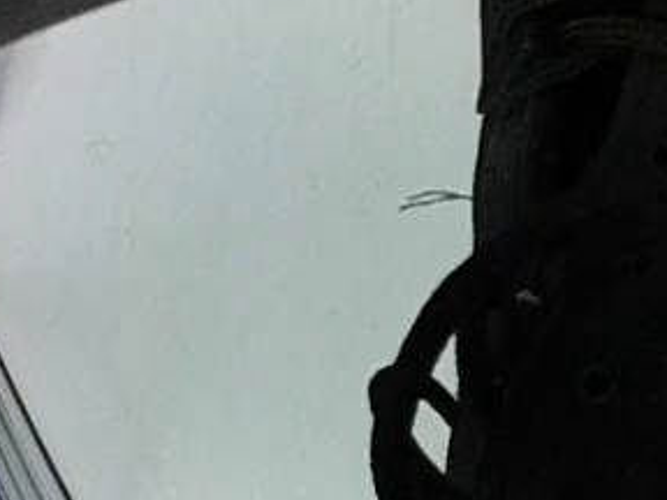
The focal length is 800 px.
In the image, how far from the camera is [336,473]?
0.268 metres

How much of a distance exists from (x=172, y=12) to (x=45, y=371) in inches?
9.81

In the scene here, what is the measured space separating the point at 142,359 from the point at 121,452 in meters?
0.062

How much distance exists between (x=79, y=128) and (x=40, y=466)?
0.718 ft

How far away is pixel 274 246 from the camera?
0.946 ft

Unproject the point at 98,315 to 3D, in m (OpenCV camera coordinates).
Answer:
(-0.123, 0.034, 0.406)

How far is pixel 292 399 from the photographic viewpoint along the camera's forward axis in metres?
0.284

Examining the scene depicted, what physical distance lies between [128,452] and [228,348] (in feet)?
0.387

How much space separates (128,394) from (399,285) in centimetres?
19.7

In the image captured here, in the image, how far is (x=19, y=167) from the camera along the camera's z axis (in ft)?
1.596

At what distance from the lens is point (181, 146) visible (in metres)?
0.333

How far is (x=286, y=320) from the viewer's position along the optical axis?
28.5 centimetres

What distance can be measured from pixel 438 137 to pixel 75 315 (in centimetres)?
27.6

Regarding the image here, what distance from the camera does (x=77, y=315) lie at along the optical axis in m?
0.427

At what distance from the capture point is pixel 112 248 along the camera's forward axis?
0.388 m

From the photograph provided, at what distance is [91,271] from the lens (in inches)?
16.07

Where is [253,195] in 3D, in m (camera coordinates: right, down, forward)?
(-0.030, -0.020, 0.296)

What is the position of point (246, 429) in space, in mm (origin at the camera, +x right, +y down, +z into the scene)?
(-35, 70, 309)
